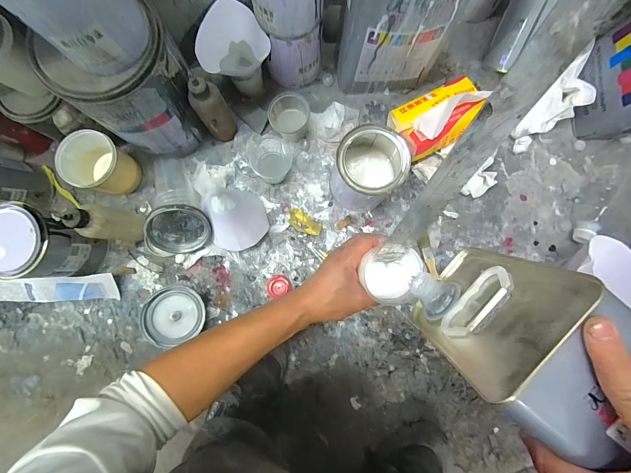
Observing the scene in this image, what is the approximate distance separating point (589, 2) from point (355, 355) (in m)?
0.505

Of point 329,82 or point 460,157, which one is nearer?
point 460,157

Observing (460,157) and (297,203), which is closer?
(460,157)

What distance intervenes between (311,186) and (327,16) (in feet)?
1.039

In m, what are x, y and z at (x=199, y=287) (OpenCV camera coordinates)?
(-0.208, 0.091, 0.534)

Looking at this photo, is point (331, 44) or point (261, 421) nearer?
point (261, 421)

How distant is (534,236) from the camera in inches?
21.74

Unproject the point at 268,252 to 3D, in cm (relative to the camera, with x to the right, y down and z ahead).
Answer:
(-8.5, 2.8, 54.2)

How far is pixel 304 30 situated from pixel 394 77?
0.579 ft

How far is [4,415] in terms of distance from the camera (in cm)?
52.0

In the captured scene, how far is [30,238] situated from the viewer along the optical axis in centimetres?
40.6

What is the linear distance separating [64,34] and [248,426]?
18.32 inches

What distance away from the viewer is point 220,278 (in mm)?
538

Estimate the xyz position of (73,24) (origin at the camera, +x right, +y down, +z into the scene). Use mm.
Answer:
(-238, -208, 289)

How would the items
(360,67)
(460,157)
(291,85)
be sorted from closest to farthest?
(460,157), (360,67), (291,85)

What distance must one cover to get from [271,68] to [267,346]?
0.469 m

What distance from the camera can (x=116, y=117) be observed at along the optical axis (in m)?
0.394

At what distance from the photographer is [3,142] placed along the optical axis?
0.483 metres

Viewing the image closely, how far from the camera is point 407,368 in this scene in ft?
1.716

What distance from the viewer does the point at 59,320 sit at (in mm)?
527

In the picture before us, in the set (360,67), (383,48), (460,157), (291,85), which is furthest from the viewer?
(291,85)

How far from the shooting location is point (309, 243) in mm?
545

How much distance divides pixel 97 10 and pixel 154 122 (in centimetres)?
15.3
